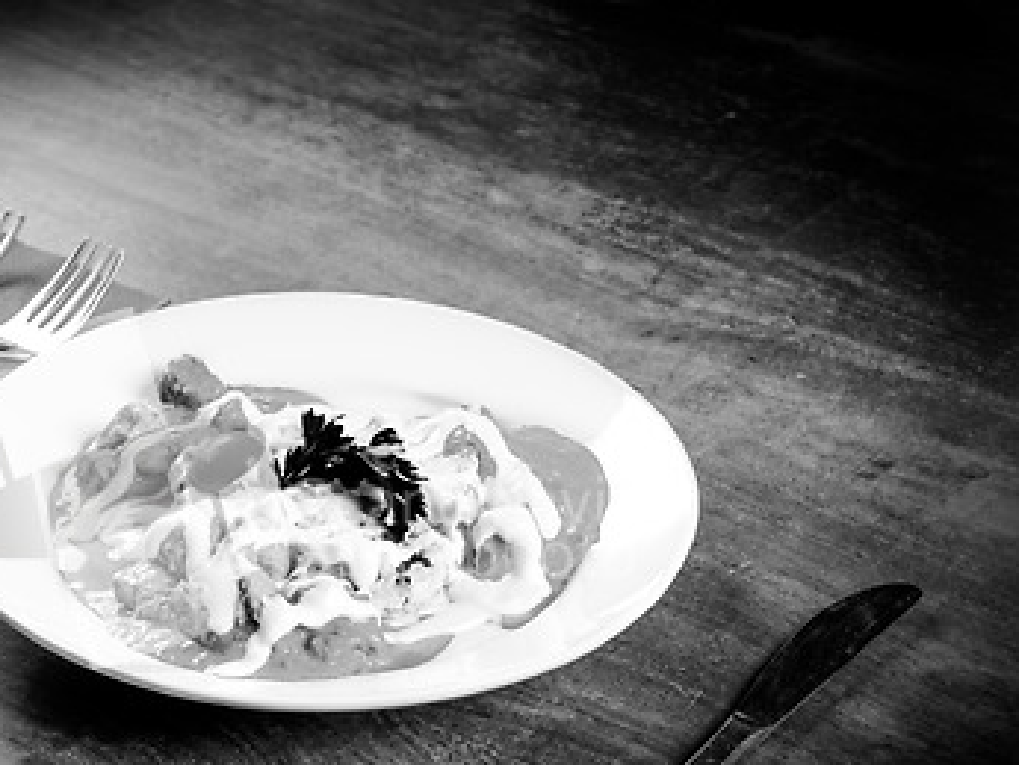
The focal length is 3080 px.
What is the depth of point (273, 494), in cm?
99.1
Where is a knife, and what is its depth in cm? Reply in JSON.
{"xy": [713, 757], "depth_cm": 95.2}
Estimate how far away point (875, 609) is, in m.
1.02
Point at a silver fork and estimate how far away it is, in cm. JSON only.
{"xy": [1, 341], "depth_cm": 116.1}
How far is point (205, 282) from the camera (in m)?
1.23
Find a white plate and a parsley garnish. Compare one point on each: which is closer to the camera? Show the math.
White plate: at (344, 376), depth ≈ 111.8 cm
Parsley garnish: at (358, 471), depth ≈ 98.6 cm
Depths: 98.6 < 111.8
Answer: parsley garnish
